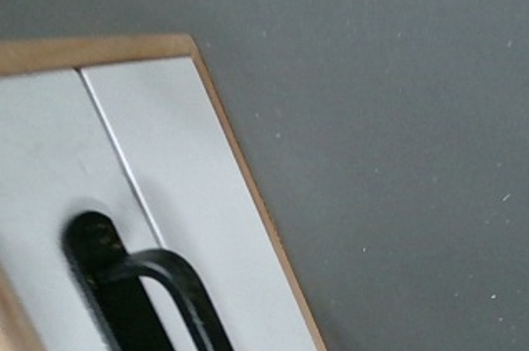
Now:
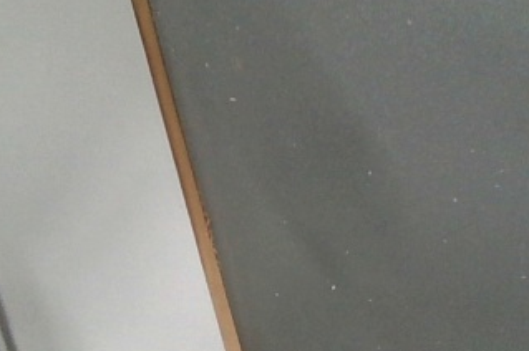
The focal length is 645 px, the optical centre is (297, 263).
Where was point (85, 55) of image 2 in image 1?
[188, 128]
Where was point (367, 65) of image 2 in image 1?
[363, 102]
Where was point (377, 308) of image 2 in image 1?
[394, 260]
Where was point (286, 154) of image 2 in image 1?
[318, 167]
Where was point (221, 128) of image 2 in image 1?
[272, 155]
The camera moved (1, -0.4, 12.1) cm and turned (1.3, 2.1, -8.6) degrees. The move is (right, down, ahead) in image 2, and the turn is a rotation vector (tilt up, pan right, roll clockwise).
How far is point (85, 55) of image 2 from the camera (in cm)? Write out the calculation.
In image 1: (188, 128)
Lens distortion: small
Without the rotation = (188, 128) rotated by (-1.3, -2.1, 8.6) degrees = (185, 126)
Shift in x = 185 − 85 = 100 px
Pixels from centre = 185 − 297 = -112 px
Depth = (focal length × move right − pixels from centre × move ahead) / shift = (645 × 1 − (-112) × 12.1) / 100 = (645 − (-1355.2)) / 100 = 2000.2 / 100 = 20.0 cm
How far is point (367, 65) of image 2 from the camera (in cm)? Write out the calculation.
In image 1: (363, 102)
Lens distortion: small
Without the rotation = (363, 102) rotated by (-1.3, -2.1, 8.6) degrees = (361, 128)
Shift in y = 128 − 65 = 63 px
Pixels from centre = 128 − 263 = -135 px
Depth = (focal length × move down − pixels from centre × move ahead) / shift = (645 × (-0.4) − (-135) × 12.1) / 63 = (-258 − (-1633.5)) / 63 = 1375.5 / 63 = 21.8 cm
